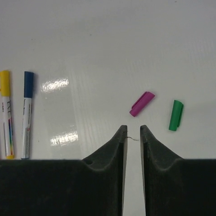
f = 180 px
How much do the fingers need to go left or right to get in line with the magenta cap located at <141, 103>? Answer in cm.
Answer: 1.1 cm right
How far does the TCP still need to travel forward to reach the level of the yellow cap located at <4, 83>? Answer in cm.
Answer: 12.2 cm
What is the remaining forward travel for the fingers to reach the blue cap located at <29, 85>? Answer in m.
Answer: 0.116 m
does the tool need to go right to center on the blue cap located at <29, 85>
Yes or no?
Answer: no
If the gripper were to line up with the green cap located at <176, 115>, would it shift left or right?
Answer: right
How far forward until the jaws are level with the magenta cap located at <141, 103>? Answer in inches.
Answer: 3.1 in
